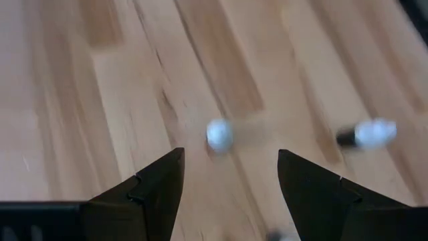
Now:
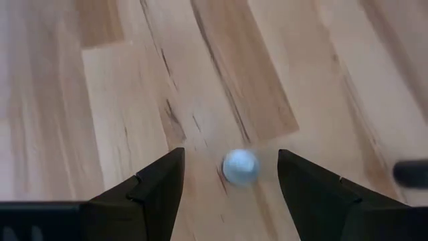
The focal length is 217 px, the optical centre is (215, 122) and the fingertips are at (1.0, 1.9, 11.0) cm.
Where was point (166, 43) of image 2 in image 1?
[160, 45]
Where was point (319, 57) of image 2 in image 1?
[281, 52]
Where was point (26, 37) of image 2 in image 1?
[43, 41]
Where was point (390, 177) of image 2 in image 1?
[334, 143]
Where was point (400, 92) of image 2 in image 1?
[343, 79]
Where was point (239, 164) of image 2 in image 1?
[219, 135]
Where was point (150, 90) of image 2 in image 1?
[149, 84]
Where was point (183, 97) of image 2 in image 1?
[175, 88]
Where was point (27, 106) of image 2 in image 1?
[50, 102]
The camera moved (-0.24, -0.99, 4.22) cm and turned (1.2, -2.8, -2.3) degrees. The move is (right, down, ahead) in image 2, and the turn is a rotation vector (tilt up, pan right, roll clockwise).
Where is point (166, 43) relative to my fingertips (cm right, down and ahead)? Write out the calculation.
Same point in image 1: (160, 45)
Lens distortion: small
With the camera's turn undone = (160, 45) rotated by (-1.2, 2.8, 2.3) degrees = (174, 49)
Parallax in x = 174 - 166 = 8 px, too small to triangulate
Depth ≈ 16.1 cm
Right of the camera = (x - centre x) · depth / focal length = (166 - 215) · 16.1 / 217 = -3.6 cm
Down from the camera = (y - centre y) · depth / focal length = (43 - 122) · 16.1 / 217 = -5.9 cm
Offset = (right, down, depth) - fingertips = (-3.6, -5.9, 16.1) - (1.0, 1.9, 11.0) = (-4.6, -7.8, 5.1) cm
Between the fingers? no
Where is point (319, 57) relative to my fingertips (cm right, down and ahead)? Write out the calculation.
Same point in image 1: (281, 52)
Lens distortion: small
With the camera's turn undone = (281, 52) rotated by (-1.2, 2.8, 2.3) degrees = (295, 59)
Parallax in x = 295 - 319 = -24 px
Pixels from centre = 295 - 215 = 80 px
Depth = (focal length · move right - pixels from centre · move ahead) / parallax = (217 · (-0.24) - 80 · 4.22) / (-24) = (-52.08 - 337.6) / (-24) = -389.68 / (-24) = 16.2 cm
Right of the camera = (x - centre x) · depth / focal length = (319 - 215) · 16.2 / 217 = 7.8 cm
Down from the camera = (y - centre y) · depth / focal length = (57 - 122) · 16.2 / 217 = -4.9 cm
Offset = (right, down, depth) - fingertips = (7.8, -4.9, 16.2) - (1.0, 1.9, 11.0) = (6.8, -6.8, 5.2) cm
Between the fingers? no
